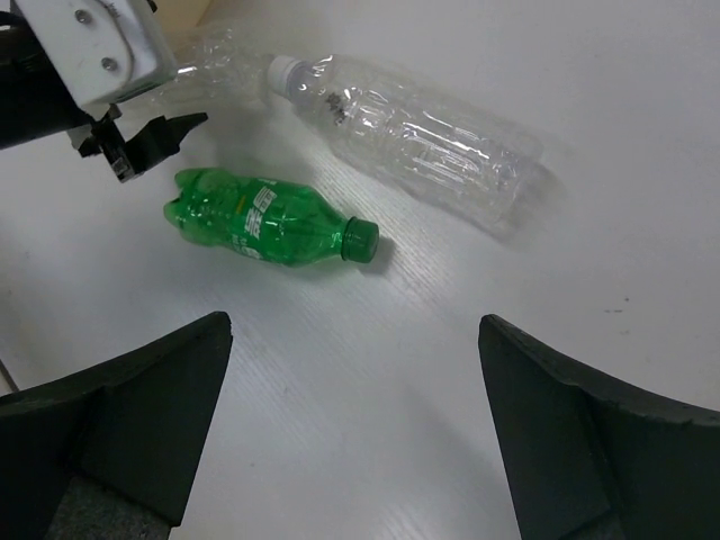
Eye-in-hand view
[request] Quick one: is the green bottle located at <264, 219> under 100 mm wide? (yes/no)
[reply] yes
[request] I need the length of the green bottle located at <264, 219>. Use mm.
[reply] approx. 159 mm
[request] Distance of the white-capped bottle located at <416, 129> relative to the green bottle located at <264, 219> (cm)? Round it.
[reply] approx. 13 cm
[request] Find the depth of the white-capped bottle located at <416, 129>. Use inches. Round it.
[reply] approx. 13 in
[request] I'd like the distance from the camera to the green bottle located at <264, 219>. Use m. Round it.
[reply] approx. 0.30 m
